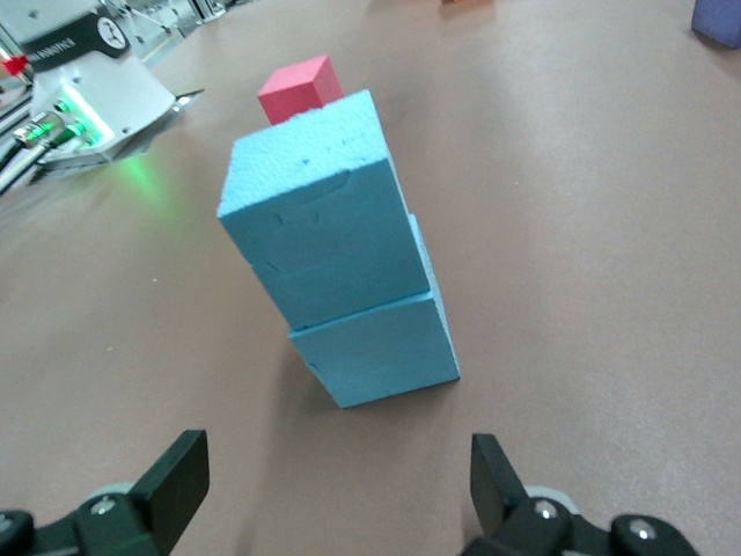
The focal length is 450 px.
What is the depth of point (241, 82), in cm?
67.1
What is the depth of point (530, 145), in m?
0.333
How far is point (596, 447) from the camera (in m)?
0.176
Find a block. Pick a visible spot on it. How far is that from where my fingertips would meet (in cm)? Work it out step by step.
Where the fingertips would meet: pixel (343, 443), depth ≈ 16.4 cm
Block: pixel (299, 87), depth ≈ 40.9 cm
Ahead = object depth − fingertip depth = 40.9 − 16.4 = 24.5 cm
Right of the fingertips ≈ -5.7 cm
Down from the fingertips ≈ -23.6 cm
Straight-line distance = √(ahead² + right² + down²) = √(24.5² + (-5.7)² + (-23.6)²) = 34.5 cm
